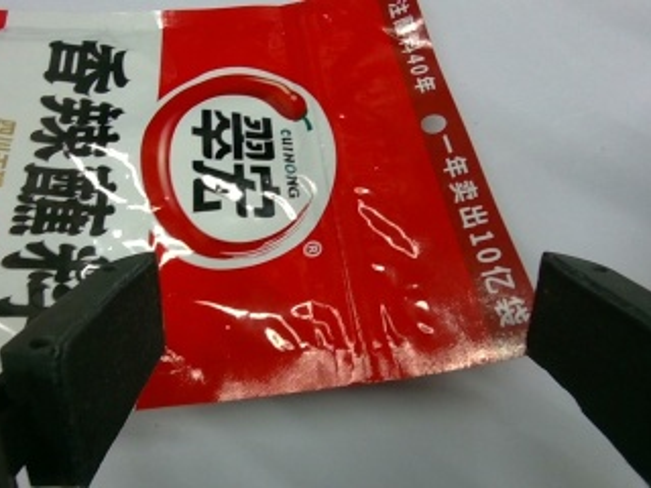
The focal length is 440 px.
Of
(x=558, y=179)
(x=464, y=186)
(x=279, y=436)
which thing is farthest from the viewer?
(x=558, y=179)

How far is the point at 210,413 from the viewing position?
11.3 centimetres

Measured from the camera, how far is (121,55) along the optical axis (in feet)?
0.530

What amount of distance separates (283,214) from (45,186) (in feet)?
0.239

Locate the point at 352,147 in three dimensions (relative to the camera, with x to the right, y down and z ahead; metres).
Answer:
(0.009, -0.032, 0.147)

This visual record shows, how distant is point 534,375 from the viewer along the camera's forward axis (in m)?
0.126

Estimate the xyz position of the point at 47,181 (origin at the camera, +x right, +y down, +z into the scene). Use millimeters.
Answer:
(-85, -19, 131)

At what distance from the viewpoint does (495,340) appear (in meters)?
0.110

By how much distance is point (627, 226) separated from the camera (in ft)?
0.497

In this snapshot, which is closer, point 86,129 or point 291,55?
point 86,129

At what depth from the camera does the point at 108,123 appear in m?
0.146

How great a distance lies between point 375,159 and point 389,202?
0.017m

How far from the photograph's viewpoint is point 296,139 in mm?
150

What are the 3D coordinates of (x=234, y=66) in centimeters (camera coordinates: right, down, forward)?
(-3.5, -6.8, 16.7)

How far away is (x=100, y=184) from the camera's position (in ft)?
0.442

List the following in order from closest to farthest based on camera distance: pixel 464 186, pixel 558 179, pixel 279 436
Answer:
1. pixel 279 436
2. pixel 464 186
3. pixel 558 179

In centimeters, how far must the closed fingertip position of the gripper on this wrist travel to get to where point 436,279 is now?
2.7

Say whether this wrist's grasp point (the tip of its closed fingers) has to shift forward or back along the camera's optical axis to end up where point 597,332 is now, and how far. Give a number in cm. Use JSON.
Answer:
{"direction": "back", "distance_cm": 3.6}

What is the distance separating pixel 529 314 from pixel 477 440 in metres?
0.036

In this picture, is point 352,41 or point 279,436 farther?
point 352,41

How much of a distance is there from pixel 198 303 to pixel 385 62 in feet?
0.360

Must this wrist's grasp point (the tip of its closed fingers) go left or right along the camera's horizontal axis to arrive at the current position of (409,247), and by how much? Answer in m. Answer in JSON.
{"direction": "right", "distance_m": 0.019}

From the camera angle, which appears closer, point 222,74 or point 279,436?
point 279,436

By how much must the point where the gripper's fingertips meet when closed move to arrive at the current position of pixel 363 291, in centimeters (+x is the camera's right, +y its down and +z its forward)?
(0.6, 0.7, 0.9)

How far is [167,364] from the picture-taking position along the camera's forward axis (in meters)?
0.112

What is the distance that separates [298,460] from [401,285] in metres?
0.052

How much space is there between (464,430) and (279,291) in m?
0.061
